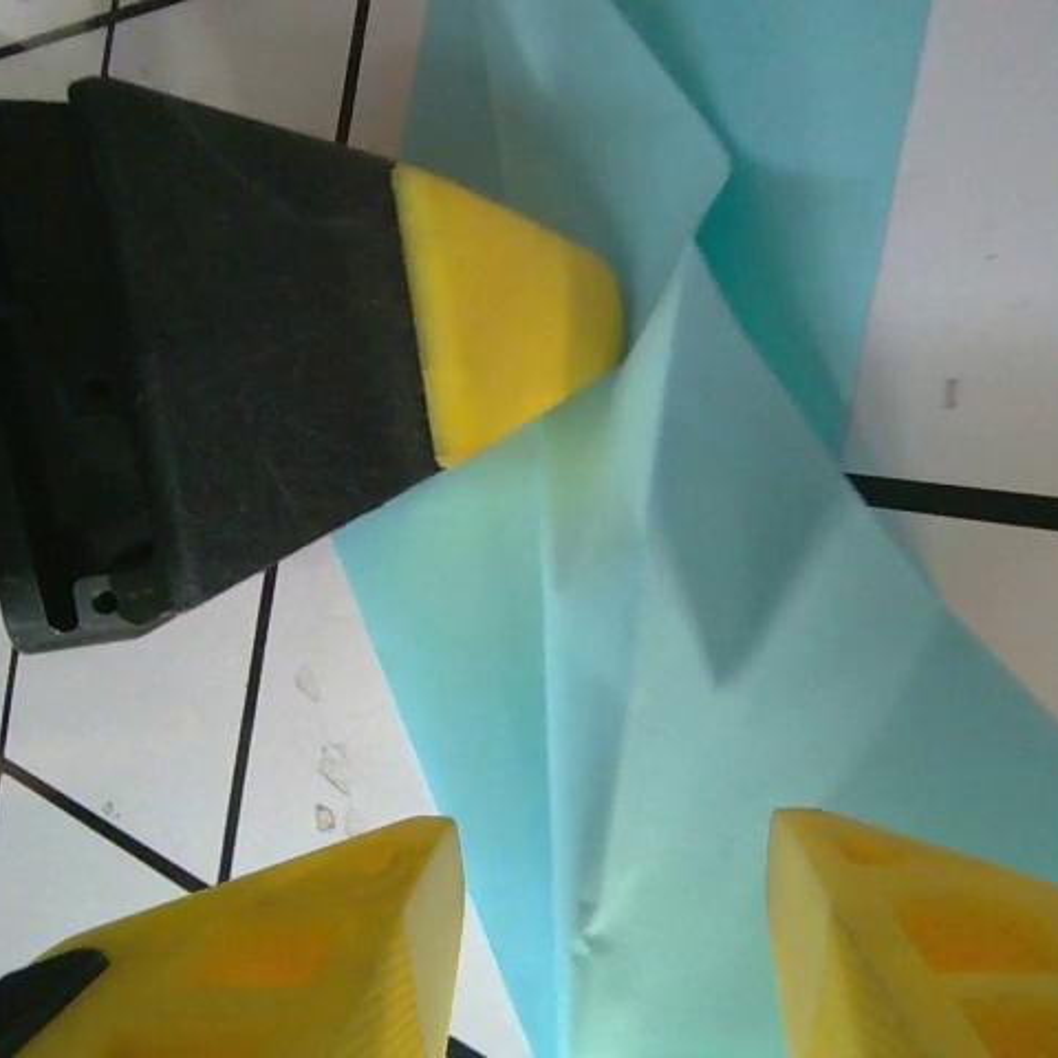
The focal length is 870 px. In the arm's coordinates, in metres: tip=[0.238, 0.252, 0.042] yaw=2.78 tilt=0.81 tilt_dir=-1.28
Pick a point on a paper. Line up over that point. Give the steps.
Paper: at (653, 638)
Where the gripper would land: (737, 814)
Error right in the image ~ -0.011 m
Error up in the image ~ 0.025 m
Image right, in the arm's axes = (cos(yaw), sin(yaw)) = (cos(2.78), sin(2.78)) = (-0.935, 0.354)
Image up, in the arm's axes = (-sin(yaw), cos(yaw)) = (-0.354, -0.935)
Move = error right * image right + error up * image up = -0.011 * (-0.935, 0.354) + 0.025 * (-0.354, -0.935) = (0.001, -0.027) m
Target = tip + move = (0.238, 0.252) + (0.001, -0.027) = (0.239, 0.225) m
Distance to move = sqrt(0.001**2 + (-0.027)**2) = 0.027 m
Lined up before the move (within 0.02 m)? 0.027 >= 0.02, so no
